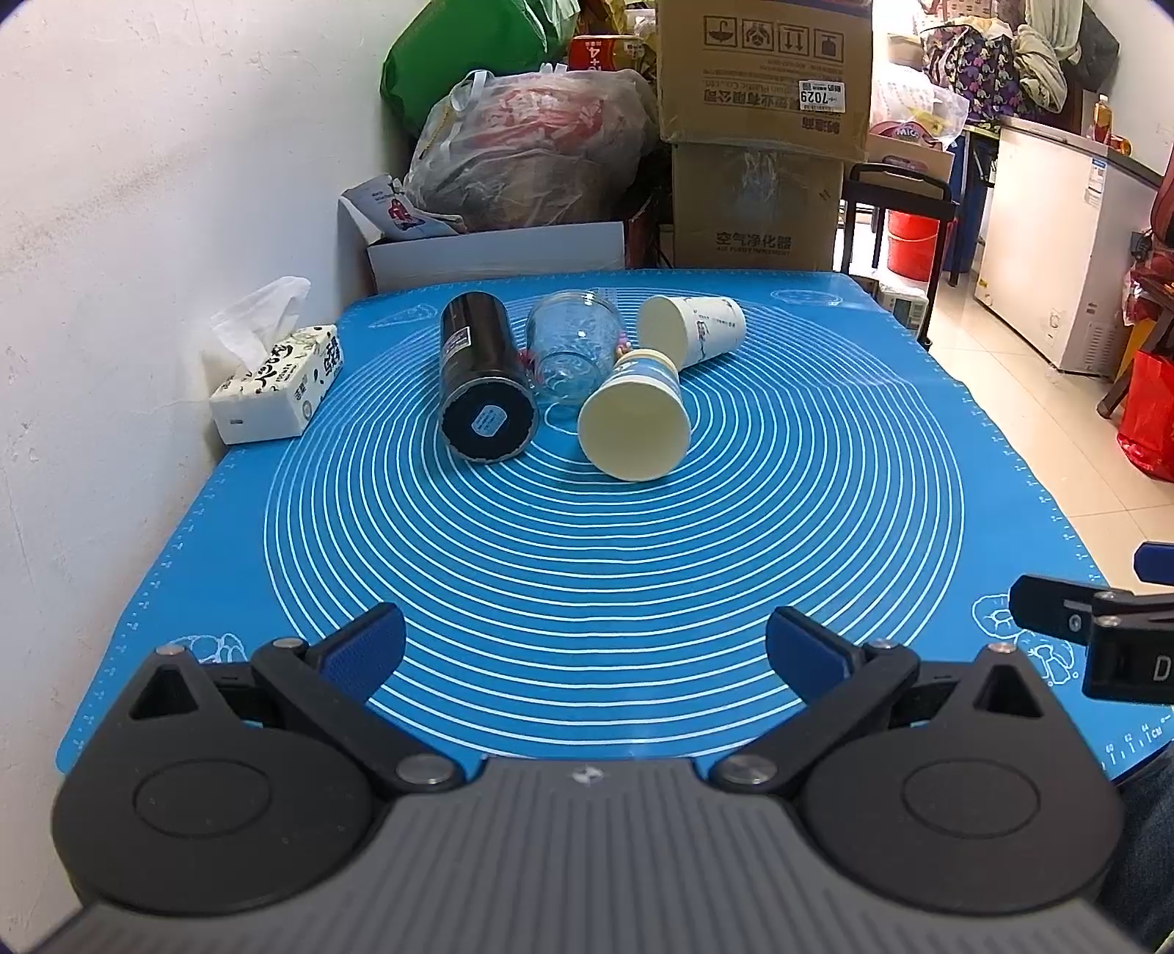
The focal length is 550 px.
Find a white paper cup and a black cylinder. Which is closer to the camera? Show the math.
White paper cup: pixel (687, 329), depth ≈ 42.0 cm
Black cylinder: pixel (486, 398), depth ≈ 35.4 cm
Compare the depths: 35.4 < 42.0
Answer: black cylinder
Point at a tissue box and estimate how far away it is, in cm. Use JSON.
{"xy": [271, 402], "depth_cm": 40.3}
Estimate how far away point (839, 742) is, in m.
0.065
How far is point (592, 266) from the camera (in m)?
0.684
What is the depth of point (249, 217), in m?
0.444
